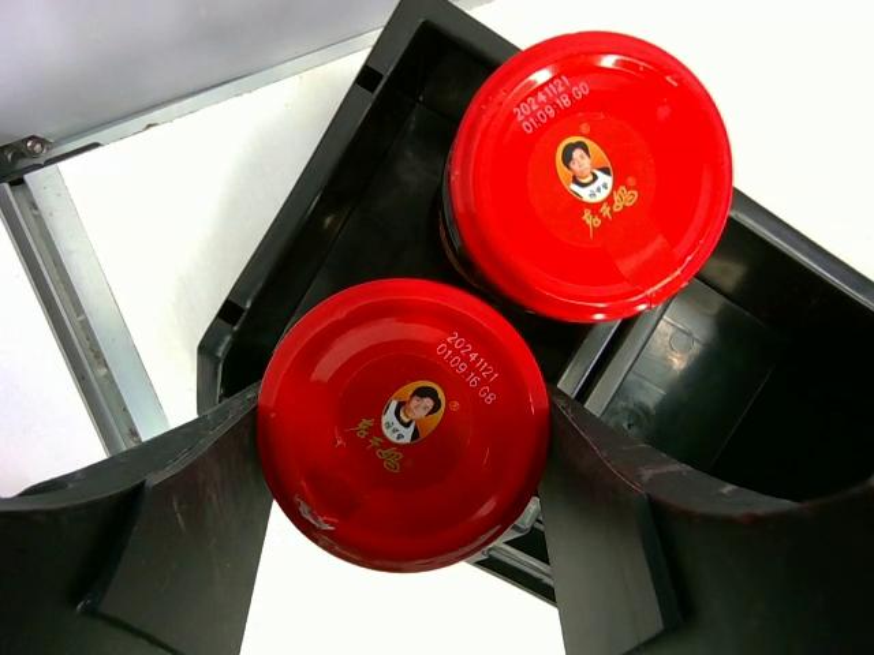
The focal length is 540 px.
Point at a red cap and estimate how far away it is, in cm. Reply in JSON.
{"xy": [404, 403], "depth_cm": 11.1}
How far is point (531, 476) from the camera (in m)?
0.082
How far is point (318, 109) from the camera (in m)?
0.249
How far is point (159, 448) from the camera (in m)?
0.086
